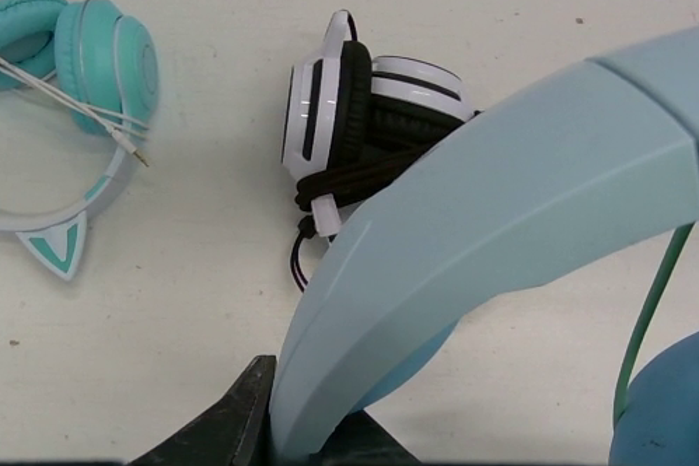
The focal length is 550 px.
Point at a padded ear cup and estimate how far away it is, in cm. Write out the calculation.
Position in the image: (355, 79)
Endpoints: (345, 165), (359, 44)
Span in the image = √((359 - 345)² + (165 - 44)²) = 122 px
Real span ≈ 7.8 cm
Distance from the camera = focal length · real span / span in the image = 550 · 7.8 / 122 = 35.2 cm
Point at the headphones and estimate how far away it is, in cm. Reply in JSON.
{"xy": [7, 27], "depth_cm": 35.8}
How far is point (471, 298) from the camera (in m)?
0.07
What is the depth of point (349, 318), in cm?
8.0
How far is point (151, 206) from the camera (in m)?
0.42
